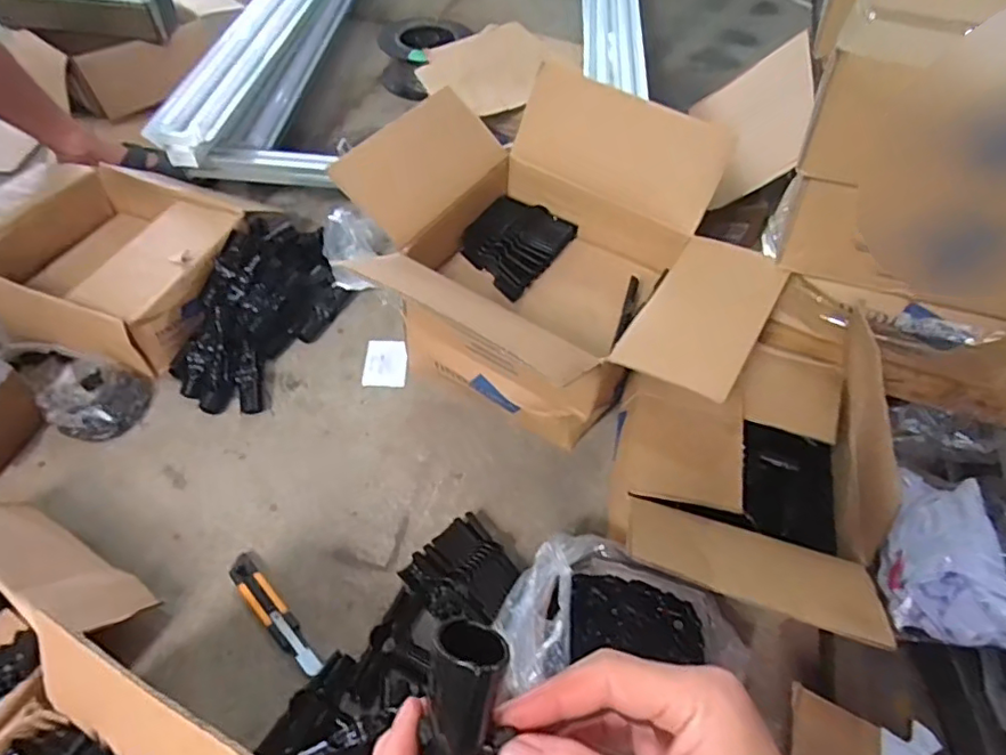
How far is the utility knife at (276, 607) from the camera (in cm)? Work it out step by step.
Edges: (235, 558), (316, 675)
Actual size across the view ≈ 17.5 cm
Size in pixels = √((316 − 235)² + (675 − 558)²) = 142 px
Focal length ≈ 640 px
Distance from the camera = focal length × actual size ÷ size in pixels = 640 × 17.5 ÷ 142 = 78.9 cm
